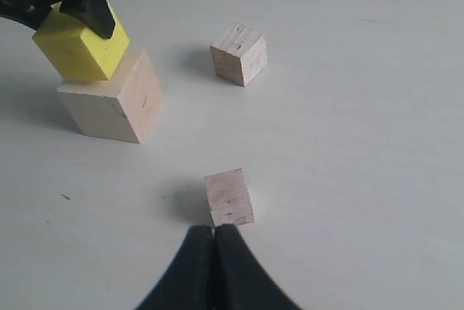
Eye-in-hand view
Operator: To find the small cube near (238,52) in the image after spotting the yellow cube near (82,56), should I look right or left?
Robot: Right.
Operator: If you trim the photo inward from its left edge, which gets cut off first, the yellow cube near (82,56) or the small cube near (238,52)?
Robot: The yellow cube.
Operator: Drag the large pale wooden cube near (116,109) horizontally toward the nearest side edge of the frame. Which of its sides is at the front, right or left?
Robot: Left.
